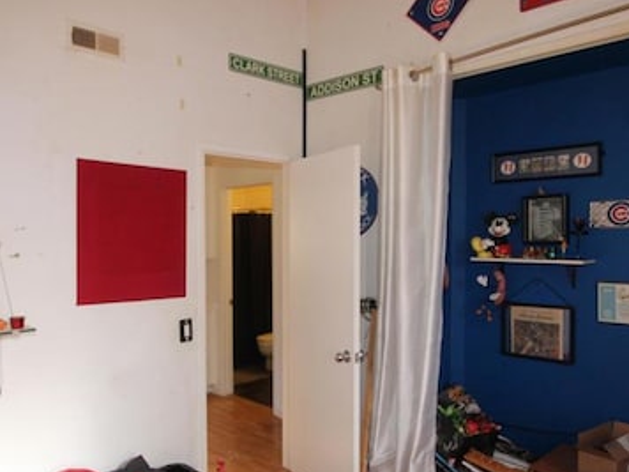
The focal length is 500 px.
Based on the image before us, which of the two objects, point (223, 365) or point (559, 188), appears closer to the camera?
point (559, 188)

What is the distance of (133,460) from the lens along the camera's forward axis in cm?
236

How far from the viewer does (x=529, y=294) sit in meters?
3.09

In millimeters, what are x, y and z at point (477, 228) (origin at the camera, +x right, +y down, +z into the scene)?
(1031, -35, 3319)

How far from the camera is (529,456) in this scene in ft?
9.27

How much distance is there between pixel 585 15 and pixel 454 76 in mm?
615

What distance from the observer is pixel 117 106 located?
241 cm

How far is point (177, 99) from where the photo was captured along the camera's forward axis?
2.68m

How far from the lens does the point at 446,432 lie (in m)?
2.85

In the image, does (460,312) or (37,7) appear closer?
(37,7)

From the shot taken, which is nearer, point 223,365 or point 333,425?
point 333,425

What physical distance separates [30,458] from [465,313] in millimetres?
2630

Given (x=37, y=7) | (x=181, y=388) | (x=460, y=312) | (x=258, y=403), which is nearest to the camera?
(x=37, y=7)

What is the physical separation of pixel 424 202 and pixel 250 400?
2.91 meters

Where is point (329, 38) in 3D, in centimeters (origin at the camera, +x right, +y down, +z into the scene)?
(8, -127, 331)

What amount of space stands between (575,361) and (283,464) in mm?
1913

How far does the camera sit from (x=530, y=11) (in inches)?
97.7

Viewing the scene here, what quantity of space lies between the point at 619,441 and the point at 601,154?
1.46 m

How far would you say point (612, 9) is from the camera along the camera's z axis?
2.22m

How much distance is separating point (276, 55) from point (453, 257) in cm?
172

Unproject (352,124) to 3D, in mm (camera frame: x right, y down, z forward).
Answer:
(221, -688, 3192)

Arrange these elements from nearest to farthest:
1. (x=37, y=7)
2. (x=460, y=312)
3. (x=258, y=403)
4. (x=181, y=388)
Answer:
(x=37, y=7) → (x=181, y=388) → (x=460, y=312) → (x=258, y=403)

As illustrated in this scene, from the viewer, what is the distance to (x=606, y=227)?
2.84m
